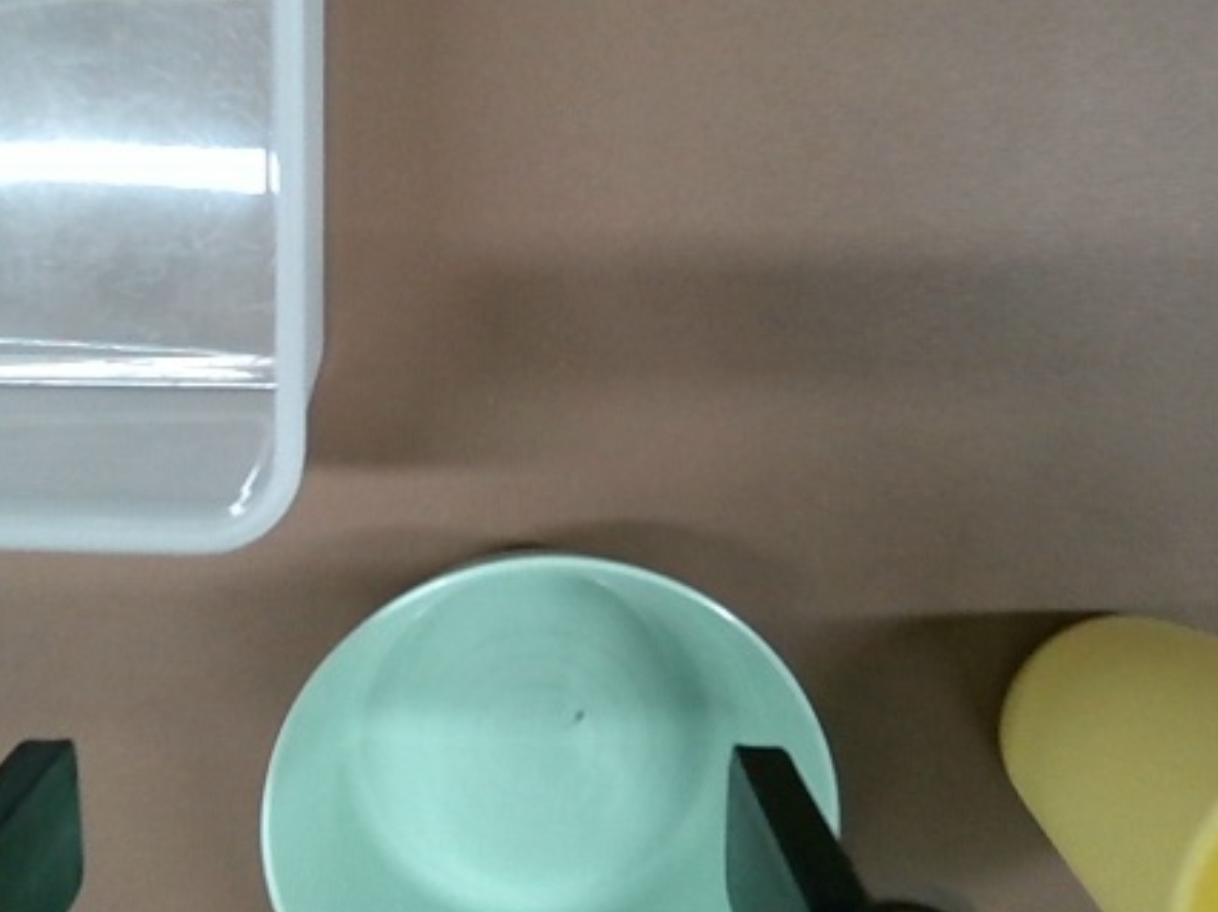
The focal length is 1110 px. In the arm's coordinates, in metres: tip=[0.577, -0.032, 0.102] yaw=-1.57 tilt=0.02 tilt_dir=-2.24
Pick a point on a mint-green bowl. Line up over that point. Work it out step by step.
Mint-green bowl: pixel (536, 799)
Spot straight below the gripper: (423, 613)
Gap right in the picture ≈ 0.026 m
Gap up in the picture ≈ -0.049 m
Picture right, in the arm's axes = (cos(yaw), sin(yaw)) = (cos(-1.57), sin(-1.57)) = (0.001, -1.000)
Picture up, in the arm's axes = (-sin(yaw), cos(yaw)) = (1.000, 0.001)
Move = gap right × picture right + gap up × picture up = 0.026 × (0.001, -1.000) + (-0.049) × (1.000, 0.001) = (-0.049, -0.026) m
New position = tip + move = (0.577, -0.032) + (-0.049, -0.026) = (0.528, -0.058) m
Length of the move = √((-0.049)² + (-0.026)²) = 0.055 m
Lined up already (within 0.02 m)? 0.055 ≥ 0.02, so no
